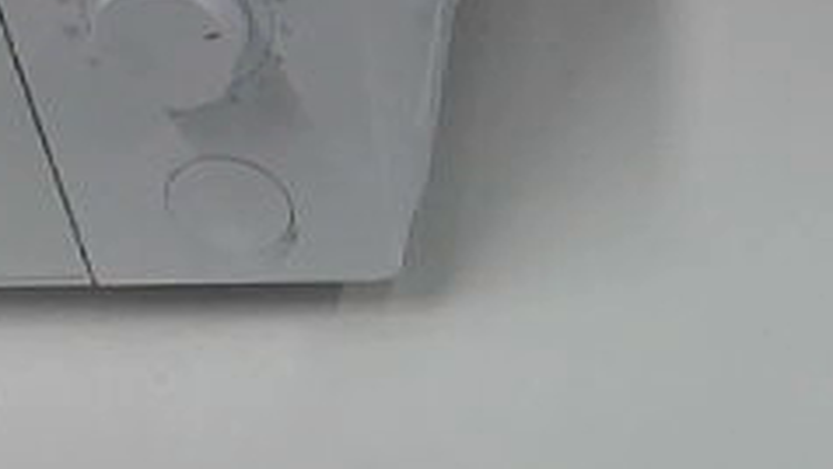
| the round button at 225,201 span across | 3.5 cm |
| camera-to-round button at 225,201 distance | 50.2 cm |
